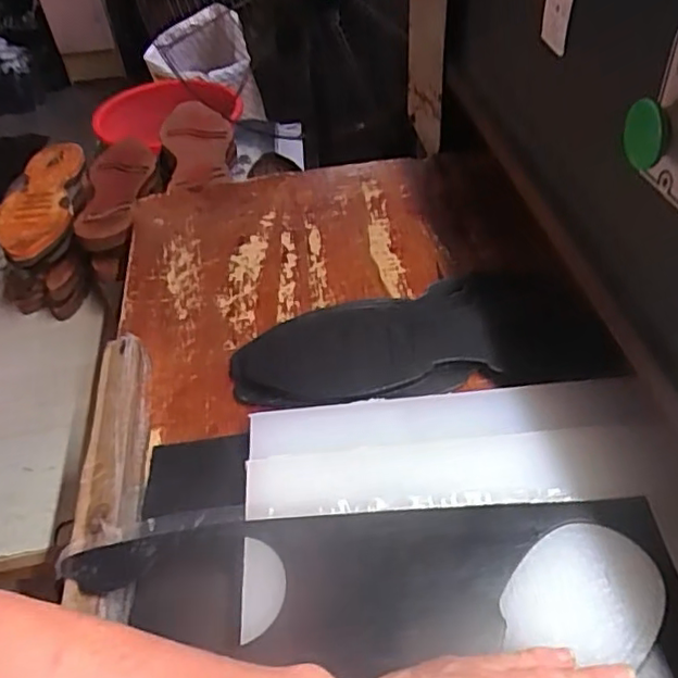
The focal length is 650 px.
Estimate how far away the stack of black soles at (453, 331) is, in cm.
57.7
